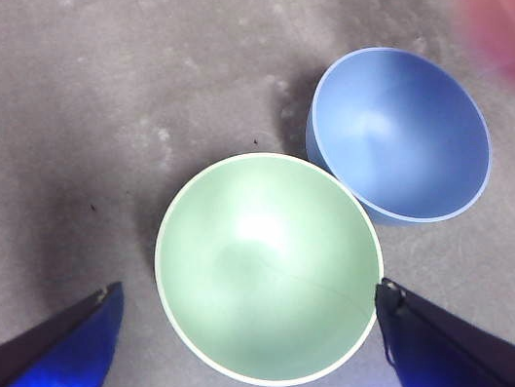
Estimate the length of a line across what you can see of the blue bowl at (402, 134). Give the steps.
Actual size ~ 14.8 cm
Opposite edges: (328, 68), (472, 204)
Size in the image = sqrt((472 - 328)**2 + (204 - 68)**2) = 198 px
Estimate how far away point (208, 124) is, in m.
0.393
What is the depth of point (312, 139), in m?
0.336
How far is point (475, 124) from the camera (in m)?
0.358
